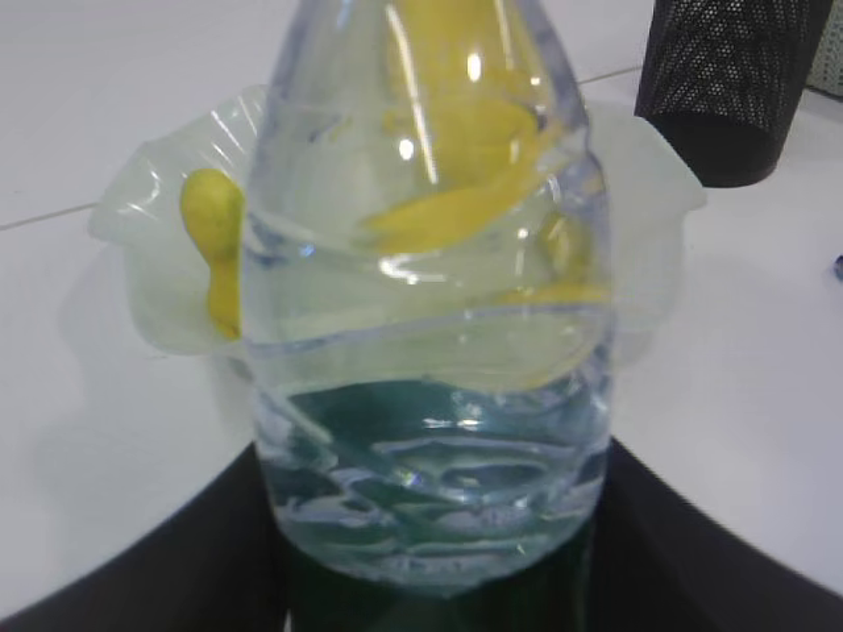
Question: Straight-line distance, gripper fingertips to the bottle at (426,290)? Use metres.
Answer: 0.156 m

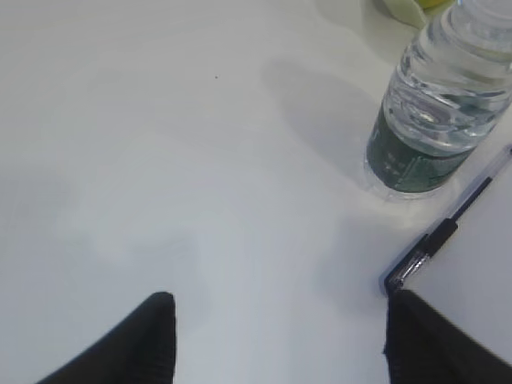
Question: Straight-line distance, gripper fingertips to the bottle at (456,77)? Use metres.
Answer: 0.142 m

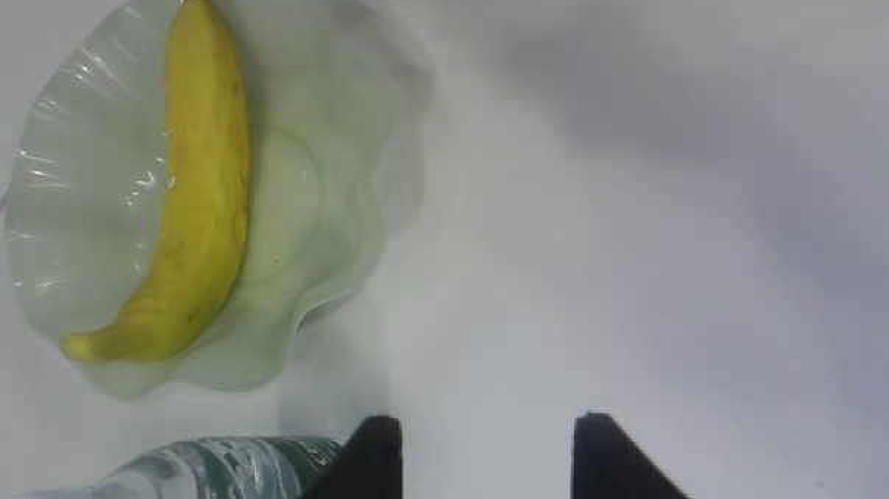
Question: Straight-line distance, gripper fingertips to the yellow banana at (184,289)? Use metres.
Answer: 0.269 m

